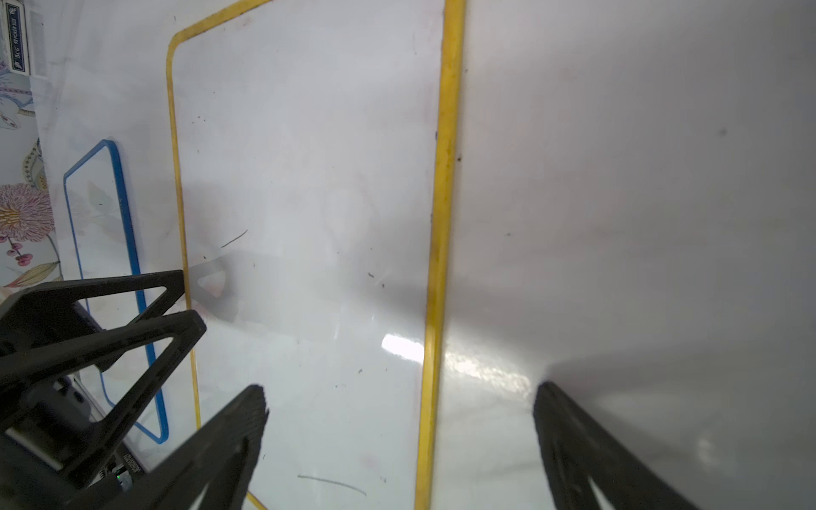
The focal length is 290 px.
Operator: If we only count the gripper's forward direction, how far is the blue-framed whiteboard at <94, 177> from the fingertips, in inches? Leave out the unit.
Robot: 10.2
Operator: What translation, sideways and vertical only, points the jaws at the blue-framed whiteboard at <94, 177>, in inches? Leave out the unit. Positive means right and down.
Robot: (-13.9, -0.3)
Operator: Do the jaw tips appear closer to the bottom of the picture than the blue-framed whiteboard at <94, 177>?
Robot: yes
